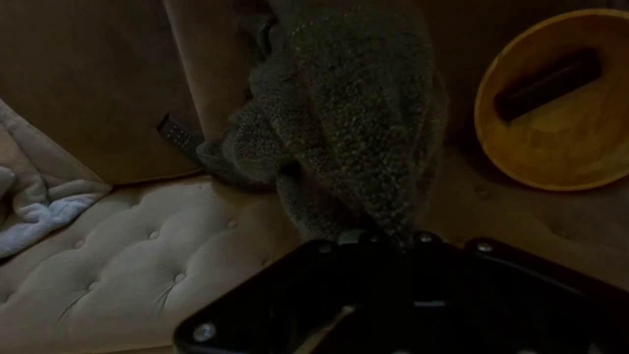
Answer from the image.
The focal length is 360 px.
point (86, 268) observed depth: 0.684 meters
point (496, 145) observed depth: 0.662 meters
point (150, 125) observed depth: 0.752 meters
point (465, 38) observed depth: 0.619 meters
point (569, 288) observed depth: 0.100 meters
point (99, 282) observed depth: 0.658 meters
